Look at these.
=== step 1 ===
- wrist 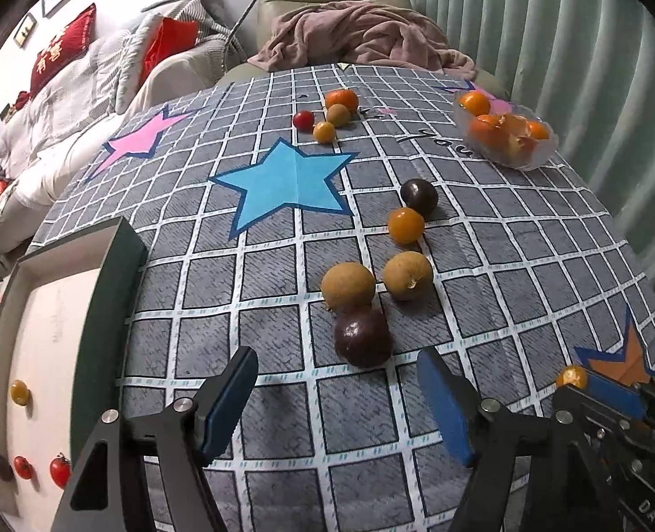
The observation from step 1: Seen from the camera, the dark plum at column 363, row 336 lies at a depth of 11 centimeters.
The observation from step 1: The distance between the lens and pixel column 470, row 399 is 7 centimeters.
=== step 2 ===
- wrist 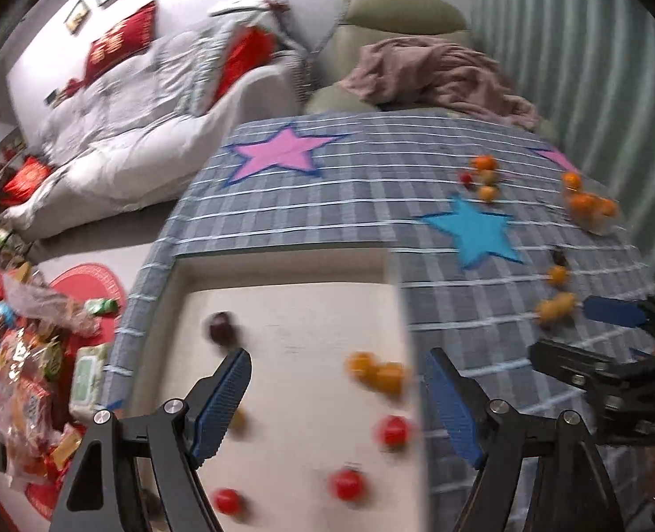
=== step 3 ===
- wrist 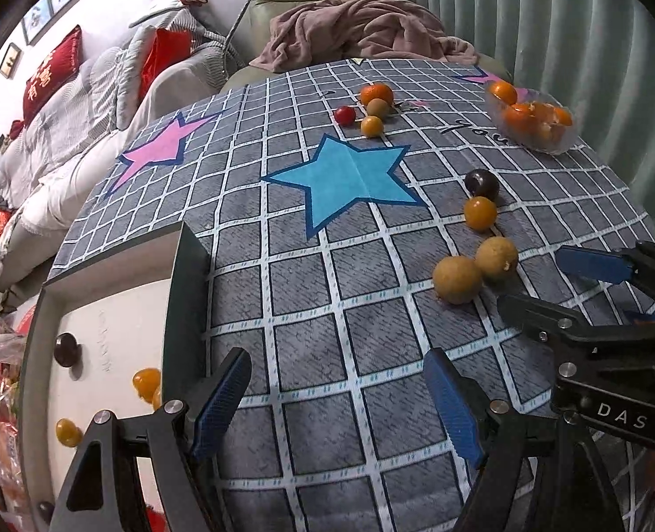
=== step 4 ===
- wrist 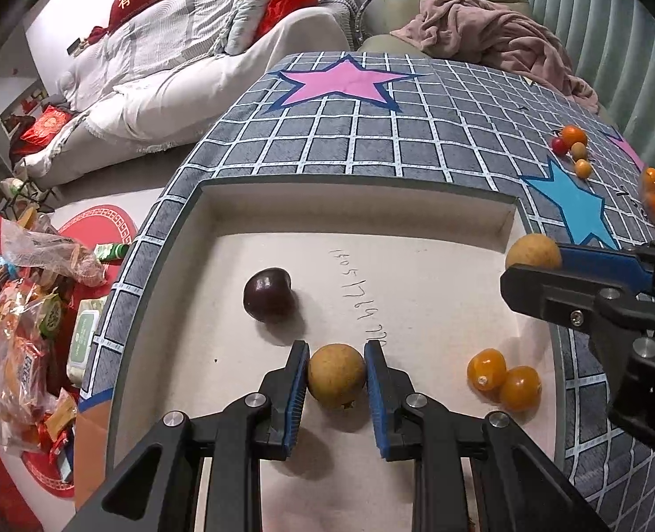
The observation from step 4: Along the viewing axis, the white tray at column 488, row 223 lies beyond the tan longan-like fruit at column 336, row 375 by 5 centimeters.
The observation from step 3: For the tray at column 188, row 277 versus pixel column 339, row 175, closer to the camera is the tray at column 188, row 277.
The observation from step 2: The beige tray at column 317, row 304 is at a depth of 23 centimeters.
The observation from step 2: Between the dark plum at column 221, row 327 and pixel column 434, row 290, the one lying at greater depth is pixel column 434, row 290.
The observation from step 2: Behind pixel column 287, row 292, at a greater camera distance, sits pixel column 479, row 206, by 7 centimeters.
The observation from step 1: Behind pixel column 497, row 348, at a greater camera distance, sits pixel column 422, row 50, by 50 centimeters.
